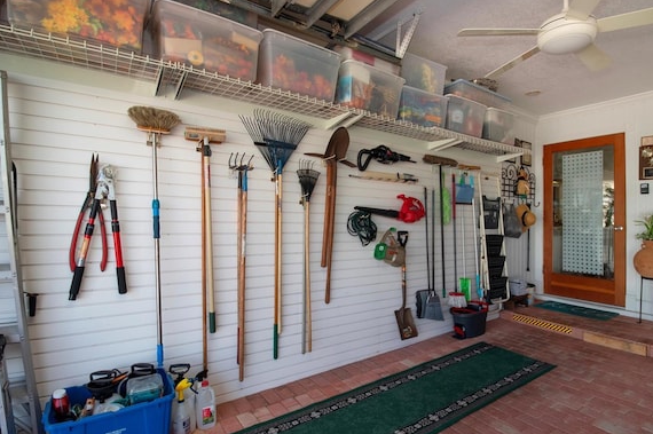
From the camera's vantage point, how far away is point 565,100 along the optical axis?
15.3 ft

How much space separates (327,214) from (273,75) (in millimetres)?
1180

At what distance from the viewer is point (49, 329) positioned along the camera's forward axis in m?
1.95

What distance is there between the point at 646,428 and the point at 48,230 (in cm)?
393

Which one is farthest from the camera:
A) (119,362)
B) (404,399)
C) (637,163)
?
(637,163)

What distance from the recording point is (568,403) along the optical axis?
2489mm

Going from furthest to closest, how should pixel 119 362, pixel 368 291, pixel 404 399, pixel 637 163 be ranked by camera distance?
pixel 637 163 → pixel 368 291 → pixel 404 399 → pixel 119 362

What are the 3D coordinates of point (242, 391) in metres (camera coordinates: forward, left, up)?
(2.58, 0.64, -1.33)

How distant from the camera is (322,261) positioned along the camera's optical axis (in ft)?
9.63

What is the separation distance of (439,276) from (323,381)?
6.14ft

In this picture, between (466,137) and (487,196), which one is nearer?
(466,137)

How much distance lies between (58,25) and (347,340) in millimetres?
2978

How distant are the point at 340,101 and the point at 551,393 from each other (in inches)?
112

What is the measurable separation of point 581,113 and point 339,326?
4.80m

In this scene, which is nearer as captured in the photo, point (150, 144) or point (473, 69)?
point (150, 144)

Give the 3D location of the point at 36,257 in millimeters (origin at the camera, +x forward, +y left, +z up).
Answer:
(1912, 1626, -225)

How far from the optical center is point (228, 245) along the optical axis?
2.51 meters

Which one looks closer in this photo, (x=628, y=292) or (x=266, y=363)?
(x=266, y=363)

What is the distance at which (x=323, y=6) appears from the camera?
2360 millimetres

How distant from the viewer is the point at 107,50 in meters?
1.77

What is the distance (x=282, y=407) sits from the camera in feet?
8.11

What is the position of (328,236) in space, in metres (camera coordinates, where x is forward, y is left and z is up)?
(2.92, -0.02, -0.17)

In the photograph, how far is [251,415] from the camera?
237 centimetres
